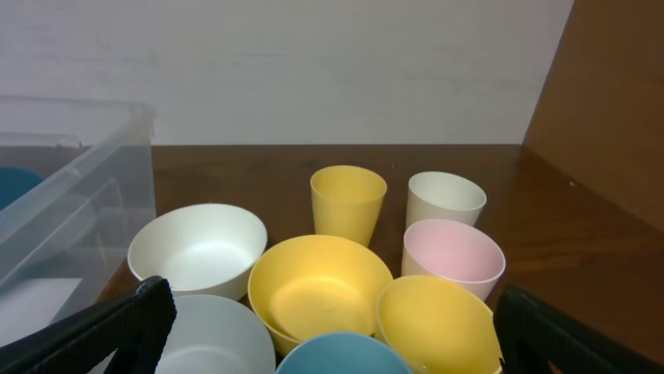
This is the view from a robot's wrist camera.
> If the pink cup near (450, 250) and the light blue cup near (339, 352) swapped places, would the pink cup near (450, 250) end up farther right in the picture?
no
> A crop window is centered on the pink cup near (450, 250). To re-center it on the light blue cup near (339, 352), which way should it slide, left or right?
left
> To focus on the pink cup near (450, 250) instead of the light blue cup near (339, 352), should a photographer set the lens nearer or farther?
farther
